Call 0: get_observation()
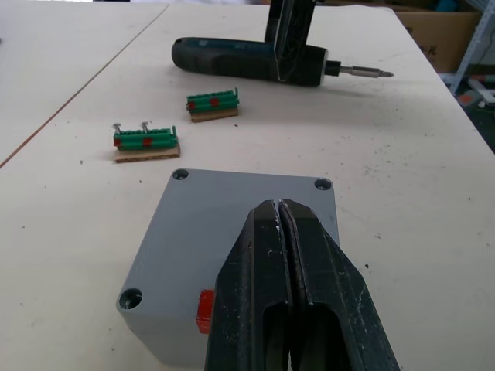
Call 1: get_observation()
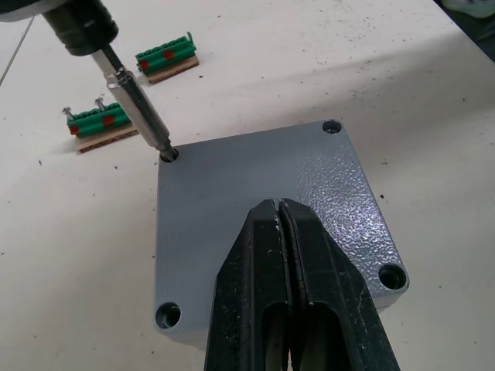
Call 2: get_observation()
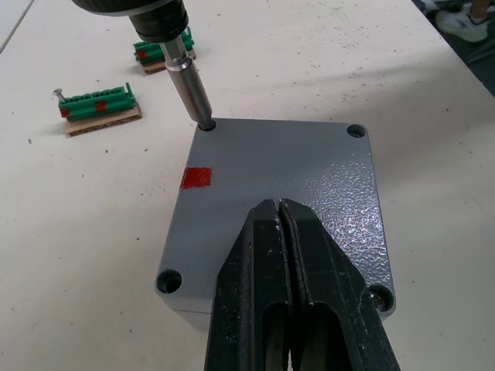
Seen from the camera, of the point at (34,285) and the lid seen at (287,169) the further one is the point at (34,285).
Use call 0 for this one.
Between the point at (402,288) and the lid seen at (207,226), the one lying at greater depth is the point at (402,288).
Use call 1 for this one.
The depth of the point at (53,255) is 16.8 centimetres.
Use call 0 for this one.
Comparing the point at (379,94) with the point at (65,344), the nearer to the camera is the point at (65,344).
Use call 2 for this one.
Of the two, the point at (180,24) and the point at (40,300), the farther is the point at (40,300).
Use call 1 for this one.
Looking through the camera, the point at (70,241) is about 17.2 centimetres away.
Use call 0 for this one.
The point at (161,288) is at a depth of 10.6 centimetres.
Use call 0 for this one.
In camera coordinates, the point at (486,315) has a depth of 15.1 centimetres.
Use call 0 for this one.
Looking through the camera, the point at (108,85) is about 33.7 centimetres away.
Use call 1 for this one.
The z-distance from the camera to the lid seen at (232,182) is 11.2 centimetres.
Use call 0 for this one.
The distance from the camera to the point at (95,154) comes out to 24.7 centimetres.
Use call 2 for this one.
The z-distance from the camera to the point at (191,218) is 10.4 centimetres.
